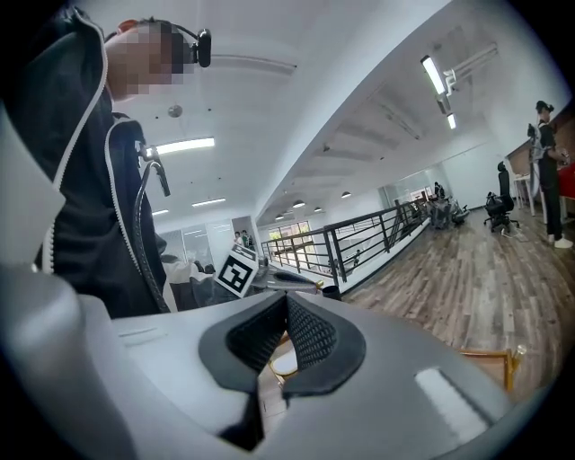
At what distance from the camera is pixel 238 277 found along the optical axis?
0.737 feet

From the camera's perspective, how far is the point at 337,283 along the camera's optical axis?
1.847 meters

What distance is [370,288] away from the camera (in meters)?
1.630

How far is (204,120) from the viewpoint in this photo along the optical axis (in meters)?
2.088

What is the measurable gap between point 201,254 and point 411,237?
7.300 metres

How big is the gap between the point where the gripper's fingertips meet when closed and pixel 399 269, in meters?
2.585

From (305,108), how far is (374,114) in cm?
255.8

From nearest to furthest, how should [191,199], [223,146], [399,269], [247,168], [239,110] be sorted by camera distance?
[399,269] → [239,110] → [223,146] → [247,168] → [191,199]

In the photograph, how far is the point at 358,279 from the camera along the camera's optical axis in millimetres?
1899

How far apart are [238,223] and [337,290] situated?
206.91 inches

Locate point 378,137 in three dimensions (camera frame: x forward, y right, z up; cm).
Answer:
(363.6, 310.3, 297.6)

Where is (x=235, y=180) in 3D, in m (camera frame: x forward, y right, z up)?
(4.940, -2.023, 1.709)

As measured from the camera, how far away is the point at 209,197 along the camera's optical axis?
214.52 inches

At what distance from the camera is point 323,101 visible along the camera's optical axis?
126.0cm

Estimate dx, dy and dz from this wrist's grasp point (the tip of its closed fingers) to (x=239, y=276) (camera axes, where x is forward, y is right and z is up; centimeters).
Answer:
(11.8, -7.9, -4.0)

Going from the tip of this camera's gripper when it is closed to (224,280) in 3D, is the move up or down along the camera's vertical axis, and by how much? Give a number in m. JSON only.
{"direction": "down", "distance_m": 0.053}

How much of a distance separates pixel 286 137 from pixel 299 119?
1.821 feet

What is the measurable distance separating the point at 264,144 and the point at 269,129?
21.89 inches

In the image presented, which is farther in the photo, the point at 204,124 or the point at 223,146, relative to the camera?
the point at 223,146

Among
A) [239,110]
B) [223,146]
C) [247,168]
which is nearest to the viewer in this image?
[239,110]

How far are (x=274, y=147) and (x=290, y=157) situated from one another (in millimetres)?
963

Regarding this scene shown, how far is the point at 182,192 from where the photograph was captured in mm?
4581

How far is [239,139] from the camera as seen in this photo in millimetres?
2968

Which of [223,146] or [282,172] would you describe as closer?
[282,172]

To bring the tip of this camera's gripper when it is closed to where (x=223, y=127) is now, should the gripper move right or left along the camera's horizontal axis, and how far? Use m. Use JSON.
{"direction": "left", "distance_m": 1.410}

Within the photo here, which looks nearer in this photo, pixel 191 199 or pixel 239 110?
pixel 239 110

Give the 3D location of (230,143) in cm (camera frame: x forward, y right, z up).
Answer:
(299.6, -146.0, 205.6)
